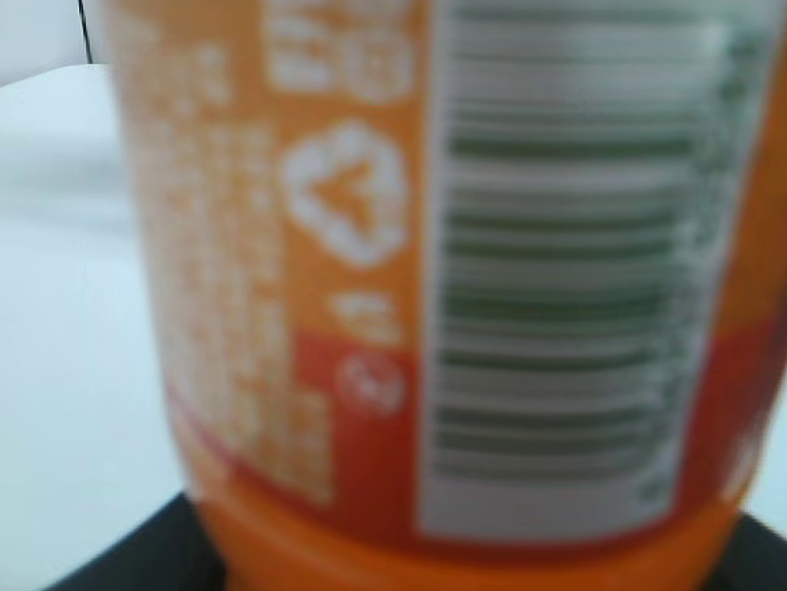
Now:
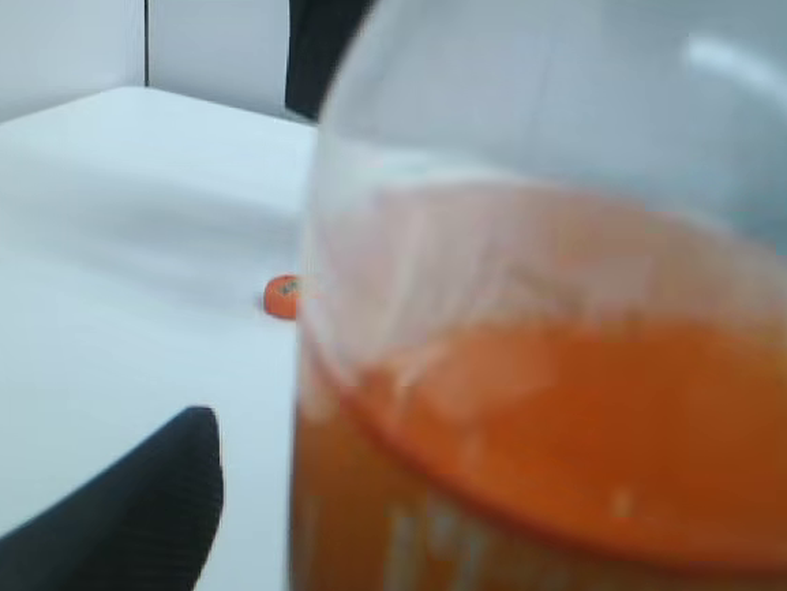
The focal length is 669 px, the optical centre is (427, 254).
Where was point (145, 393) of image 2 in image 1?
[93, 311]
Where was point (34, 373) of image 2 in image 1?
out of view
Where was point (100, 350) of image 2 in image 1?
[41, 278]
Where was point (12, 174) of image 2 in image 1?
out of view
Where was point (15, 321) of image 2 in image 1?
out of view
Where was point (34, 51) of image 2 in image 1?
out of view
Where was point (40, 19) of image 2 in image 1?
out of view
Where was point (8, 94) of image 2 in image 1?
out of view
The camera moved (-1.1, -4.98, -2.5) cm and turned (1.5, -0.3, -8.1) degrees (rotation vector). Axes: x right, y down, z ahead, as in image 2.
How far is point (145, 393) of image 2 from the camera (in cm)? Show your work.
Same point in image 1: (93, 311)
Lens distortion: small
Without the rotation = (93, 311) rotated by (-1.5, 0.3, 8.1) degrees = (91, 281)
Shift in y = 281 − 393 = -112 px
Pixels from centre = 281 − 254 = 27 px
Depth = (focal length × move down − pixels from centre × move ahead) ÷ shift = (669 × (-4.98) − 27 × (-2.5)) ÷ (-112) = (-3331.62 − (-67.5)) ÷ (-112) = -3264.12 ÷ (-112) = 29.1 cm
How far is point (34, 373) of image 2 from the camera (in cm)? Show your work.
Same point in image 1: out of view, so can't triangulate
Depth by eye ≈ 29.4 cm
